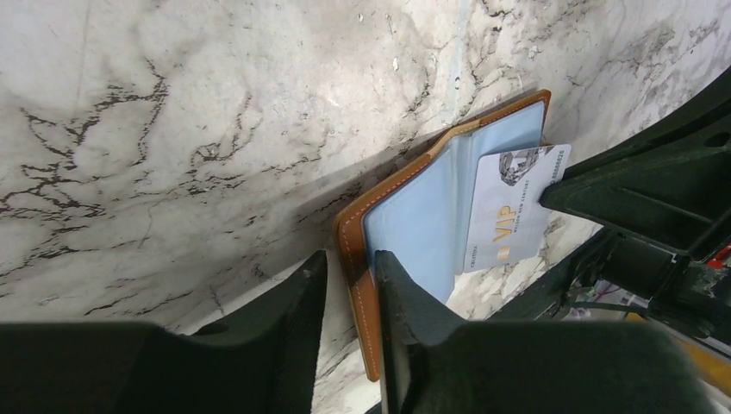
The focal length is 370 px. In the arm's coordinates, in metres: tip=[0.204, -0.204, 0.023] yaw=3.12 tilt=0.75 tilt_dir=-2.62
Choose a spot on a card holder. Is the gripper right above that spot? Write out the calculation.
Card holder: at (407, 219)
Going straight down, the gripper lands at: (349, 256)
Error right in the image ≈ 0.033 m
Error up in the image ≈ 0.006 m
Image right, in the arm's axes = (cos(yaw), sin(yaw)) = (cos(3.12), sin(3.12)) = (-1.000, 0.022)
Image up, in the arm's axes = (-sin(yaw), cos(yaw)) = (-0.022, -1.000)
Move = error right × image right + error up × image up = 0.033 × (-1.000, 0.022) + 0.006 × (-0.022, -1.000) = (-0.033, -0.005) m
Goal = tip + move = (0.204, -0.204) + (-0.033, -0.005) = (0.171, -0.209) m
Distance to move = √((-0.033)² + (-0.005)²) = 0.033 m
Lined up (within 0.02 m)? 0.033 ≥ 0.02, so no
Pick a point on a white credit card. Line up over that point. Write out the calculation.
White credit card: at (516, 172)
Going straight down, the gripper lands at: (349, 256)
Error right in the image ≈ 0.113 m
Error up in the image ≈ 0.007 m
Image right, in the arm's axes = (cos(yaw), sin(yaw)) = (cos(3.12), sin(3.12)) = (-1.000, 0.022)
Image up, in the arm's axes = (-sin(yaw), cos(yaw)) = (-0.022, -1.000)
Move = error right × image right + error up × image up = 0.113 × (-1.000, 0.022) + 0.007 × (-0.022, -1.000) = (-0.113, -0.005) m
Goal = tip + move = (0.204, -0.204) + (-0.113, -0.005) = (0.091, -0.209) m
Distance to move = √((-0.113)² + (-0.005)²) = 0.113 m
Lined up to begin with (within 0.02 m)? 0.113 ≥ 0.02, so no
